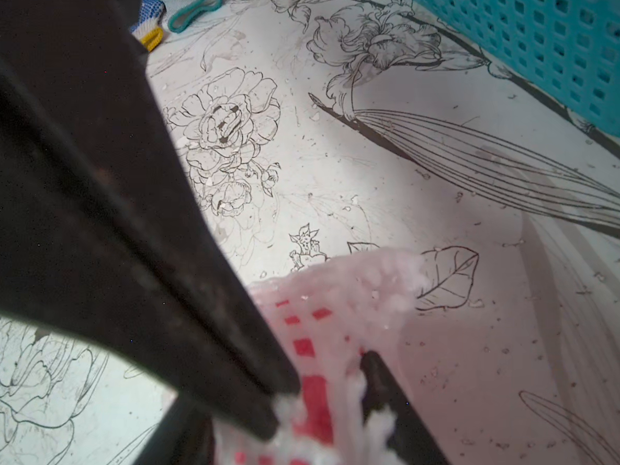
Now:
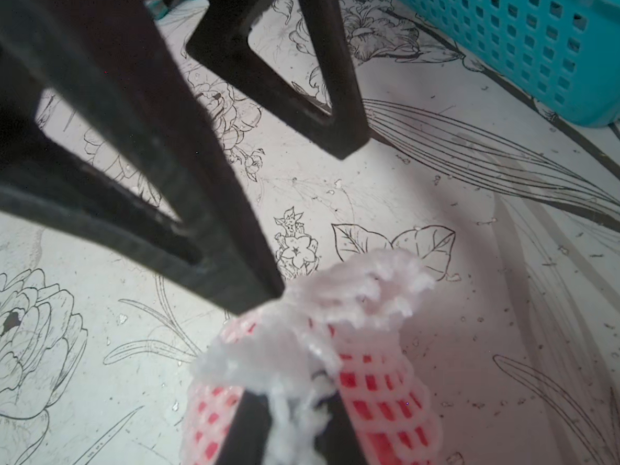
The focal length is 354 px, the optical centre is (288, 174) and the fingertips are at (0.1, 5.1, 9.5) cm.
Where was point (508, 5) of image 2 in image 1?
[534, 11]
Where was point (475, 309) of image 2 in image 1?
[499, 339]
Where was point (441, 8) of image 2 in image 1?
[463, 13]
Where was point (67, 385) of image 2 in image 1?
[91, 396]
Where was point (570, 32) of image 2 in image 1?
[603, 40]
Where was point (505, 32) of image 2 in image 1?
[532, 39]
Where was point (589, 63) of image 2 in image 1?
out of view
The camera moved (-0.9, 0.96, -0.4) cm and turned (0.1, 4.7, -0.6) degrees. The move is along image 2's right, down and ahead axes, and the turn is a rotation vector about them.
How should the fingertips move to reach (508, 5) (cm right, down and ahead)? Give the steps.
In image 1: (534, 11)
Lens distortion: small
Without the rotation = (534, 11) rotated by (-0.1, -4.7, 0.6) degrees = (495, 22)
Shift in y = 22 − 5 = 17 px
Pixels from centre = 22 − 174 = -152 px
Depth = (focal length × move down − pixels from centre × move ahead) / shift = (354 × 0.96 − (-152) × (-0.4)) / 17 = (339.84 − 60.8) / 17 = 279.04 / 17 = 16.4 cm
Right of the camera ≈ 10.2 cm
Down from the camera ≈ -7.3 cm
Offset = (right, down, depth) − fingertips = (10.2, -7.3, 16.4) − (0.1, 5.1, 9.5) = (10.1, -12.4, 6.9) cm
Between the fingers? no
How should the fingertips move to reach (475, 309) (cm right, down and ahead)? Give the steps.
In image 1: (499, 339)
Lens distortion: small, but non-square pixels can throw off triangulation
Depth ≈ 16.9 cm
Right of the camera ≈ 9.0 cm
Down from the camera ≈ 6.0 cm
Offset = (right, down, depth) − fingertips = (9.0, 6.0, 16.9) − (0.1, 5.1, 9.5) = (8.9, 0.9, 7.4) cm
Between the fingers? no
